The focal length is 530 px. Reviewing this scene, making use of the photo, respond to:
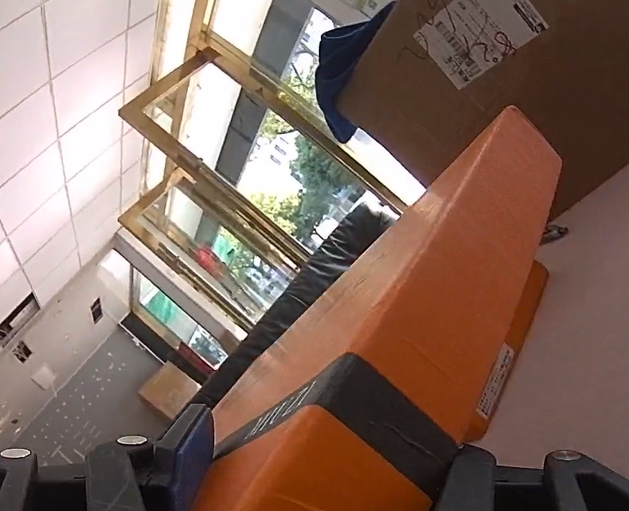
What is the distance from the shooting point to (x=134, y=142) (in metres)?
4.158

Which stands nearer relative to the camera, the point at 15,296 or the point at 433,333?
the point at 433,333

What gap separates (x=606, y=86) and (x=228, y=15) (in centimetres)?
321.2

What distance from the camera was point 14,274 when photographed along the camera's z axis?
3797mm

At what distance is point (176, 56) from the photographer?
3402 millimetres

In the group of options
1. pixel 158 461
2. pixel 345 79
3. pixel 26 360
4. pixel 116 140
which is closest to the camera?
pixel 158 461

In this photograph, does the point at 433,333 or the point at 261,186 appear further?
the point at 261,186

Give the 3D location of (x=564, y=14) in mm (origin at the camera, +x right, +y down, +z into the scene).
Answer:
(225, -218, 409)

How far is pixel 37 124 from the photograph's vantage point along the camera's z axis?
2.821 m

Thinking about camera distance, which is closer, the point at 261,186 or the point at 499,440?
the point at 499,440

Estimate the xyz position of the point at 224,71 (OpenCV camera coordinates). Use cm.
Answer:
(-56.3, -118.8, 328.3)

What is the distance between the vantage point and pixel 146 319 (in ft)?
19.976

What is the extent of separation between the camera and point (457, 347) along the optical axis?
113mm

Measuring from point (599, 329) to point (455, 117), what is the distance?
0.282 meters

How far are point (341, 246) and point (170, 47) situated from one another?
76.26 inches

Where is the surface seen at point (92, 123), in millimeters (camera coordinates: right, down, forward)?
(-1510, -928, 3395)

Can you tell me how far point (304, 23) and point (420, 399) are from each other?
12.862ft

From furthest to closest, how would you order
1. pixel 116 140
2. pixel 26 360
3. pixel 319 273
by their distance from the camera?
pixel 26 360 → pixel 116 140 → pixel 319 273

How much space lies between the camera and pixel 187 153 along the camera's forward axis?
2.960 m

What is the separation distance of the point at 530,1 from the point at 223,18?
3.172 m

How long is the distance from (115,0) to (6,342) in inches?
134.20

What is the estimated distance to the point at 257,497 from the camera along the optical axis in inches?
3.10

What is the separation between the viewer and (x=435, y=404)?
10.3 cm
